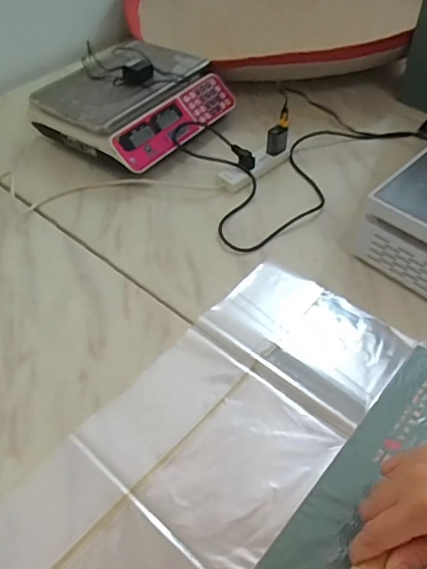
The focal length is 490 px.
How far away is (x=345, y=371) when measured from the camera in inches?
27.82

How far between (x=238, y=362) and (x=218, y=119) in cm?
60.3

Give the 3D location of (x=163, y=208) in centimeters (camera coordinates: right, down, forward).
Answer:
(-9.7, -14.8, 95.4)

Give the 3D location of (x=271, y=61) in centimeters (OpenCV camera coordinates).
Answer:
(12.6, -48.6, 109.1)

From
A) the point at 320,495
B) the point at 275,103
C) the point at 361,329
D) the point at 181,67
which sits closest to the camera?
the point at 320,495

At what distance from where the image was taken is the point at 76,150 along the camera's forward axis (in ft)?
3.359

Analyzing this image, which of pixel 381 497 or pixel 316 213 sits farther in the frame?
pixel 316 213

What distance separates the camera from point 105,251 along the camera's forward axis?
0.874 m

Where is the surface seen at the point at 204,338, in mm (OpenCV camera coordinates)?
(-14, 84, 750)

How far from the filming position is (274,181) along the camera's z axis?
1016mm

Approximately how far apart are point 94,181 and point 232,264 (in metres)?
0.355

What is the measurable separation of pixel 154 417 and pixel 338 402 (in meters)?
0.260

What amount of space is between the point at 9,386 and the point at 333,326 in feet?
1.633

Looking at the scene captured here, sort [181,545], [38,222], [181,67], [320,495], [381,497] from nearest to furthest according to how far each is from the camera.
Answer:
[381,497] < [320,495] < [181,545] < [38,222] < [181,67]

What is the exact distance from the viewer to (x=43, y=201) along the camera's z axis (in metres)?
0.970

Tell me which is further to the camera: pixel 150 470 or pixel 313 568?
pixel 150 470

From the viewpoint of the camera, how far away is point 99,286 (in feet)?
2.694

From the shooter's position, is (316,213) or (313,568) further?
(316,213)

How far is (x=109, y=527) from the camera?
57.4 cm

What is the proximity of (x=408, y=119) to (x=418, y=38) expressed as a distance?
17.6 cm

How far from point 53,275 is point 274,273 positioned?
38.0 centimetres

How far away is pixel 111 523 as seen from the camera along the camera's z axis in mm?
576

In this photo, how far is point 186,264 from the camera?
33.51 inches
